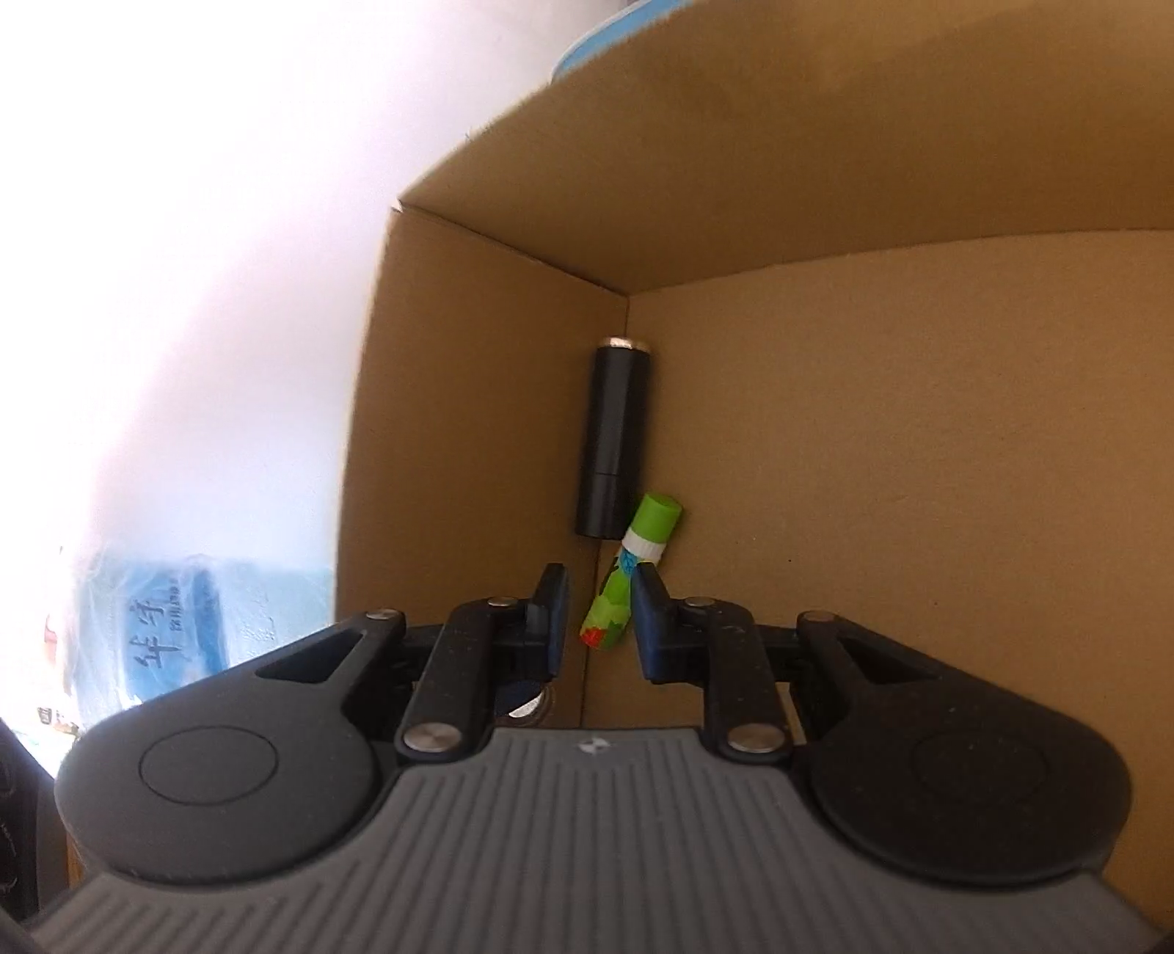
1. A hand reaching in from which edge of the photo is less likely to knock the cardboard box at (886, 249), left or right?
left
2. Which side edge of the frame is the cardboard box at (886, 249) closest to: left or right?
right
